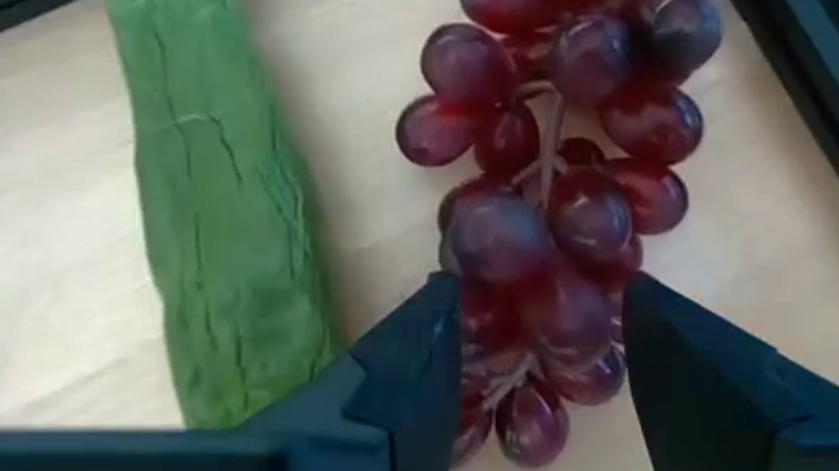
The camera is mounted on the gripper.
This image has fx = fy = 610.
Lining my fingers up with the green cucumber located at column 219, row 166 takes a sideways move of 71 mm to the left.
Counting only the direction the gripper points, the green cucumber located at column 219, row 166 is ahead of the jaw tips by 33 mm.
